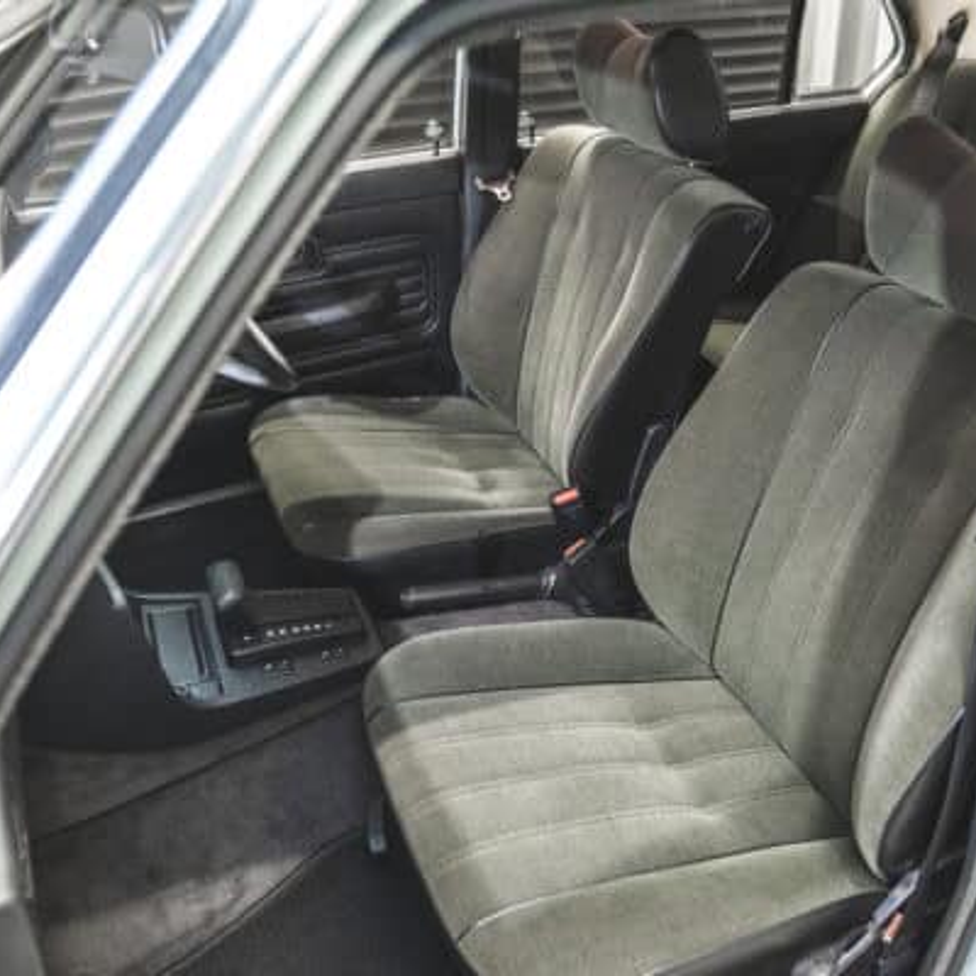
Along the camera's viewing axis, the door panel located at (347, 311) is 3452 millimeters out.
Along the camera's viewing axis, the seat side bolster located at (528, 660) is 2591 millimeters out.
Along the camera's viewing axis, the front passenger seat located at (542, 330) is 3211 millimeters out.
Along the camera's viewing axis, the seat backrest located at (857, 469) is 2390 millimeters out.
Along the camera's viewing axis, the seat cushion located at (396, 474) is 3098 millimeters out.
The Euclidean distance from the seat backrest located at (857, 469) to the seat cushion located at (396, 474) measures 932 millimeters.
